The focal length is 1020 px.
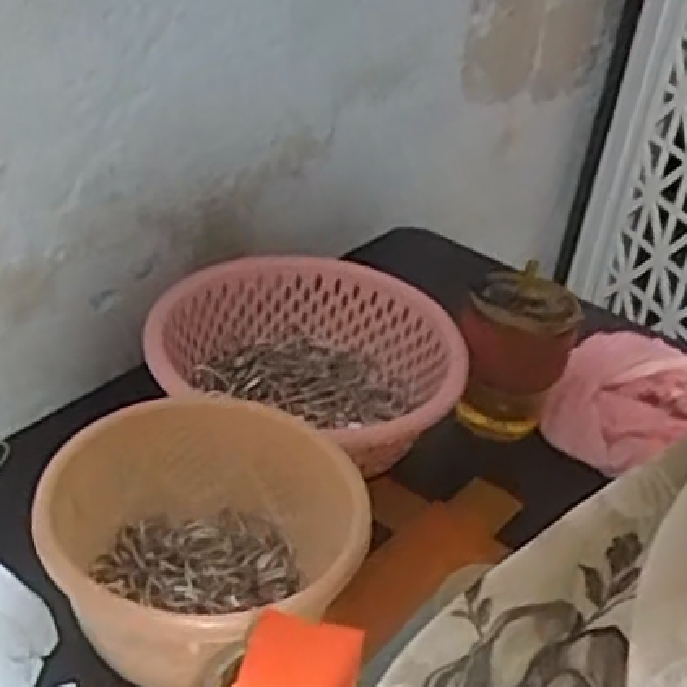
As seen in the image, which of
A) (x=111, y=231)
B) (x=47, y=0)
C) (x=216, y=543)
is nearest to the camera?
(x=47, y=0)

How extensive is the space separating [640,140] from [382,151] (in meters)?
0.364

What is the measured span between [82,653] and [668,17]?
2.974 feet

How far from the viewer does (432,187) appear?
3.573ft

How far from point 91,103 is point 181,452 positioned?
23.1cm

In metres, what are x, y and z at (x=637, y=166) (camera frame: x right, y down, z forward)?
(0.338, -0.203, 1.170)

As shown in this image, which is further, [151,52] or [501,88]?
[501,88]

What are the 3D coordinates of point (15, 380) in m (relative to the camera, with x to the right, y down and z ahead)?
(-0.225, 0.026, 0.701)

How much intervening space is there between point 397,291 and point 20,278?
28.4 cm

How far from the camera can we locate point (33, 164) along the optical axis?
634 mm

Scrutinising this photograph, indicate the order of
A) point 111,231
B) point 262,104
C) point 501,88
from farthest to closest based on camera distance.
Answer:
point 501,88
point 262,104
point 111,231

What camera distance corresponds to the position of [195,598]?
1.967 ft

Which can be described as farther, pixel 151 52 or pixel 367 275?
pixel 367 275

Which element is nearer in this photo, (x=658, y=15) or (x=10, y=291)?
(x=10, y=291)

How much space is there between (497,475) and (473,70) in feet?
1.541

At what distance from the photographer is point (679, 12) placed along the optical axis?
1092 mm

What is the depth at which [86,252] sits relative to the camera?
704 mm

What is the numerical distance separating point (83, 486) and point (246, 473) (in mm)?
108

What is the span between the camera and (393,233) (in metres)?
1.014

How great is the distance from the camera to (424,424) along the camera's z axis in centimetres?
68.1

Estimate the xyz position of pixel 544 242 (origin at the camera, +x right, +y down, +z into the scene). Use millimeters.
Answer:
(260, -130, 1317)

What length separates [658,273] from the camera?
1.162 m

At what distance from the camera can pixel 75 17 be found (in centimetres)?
59.9
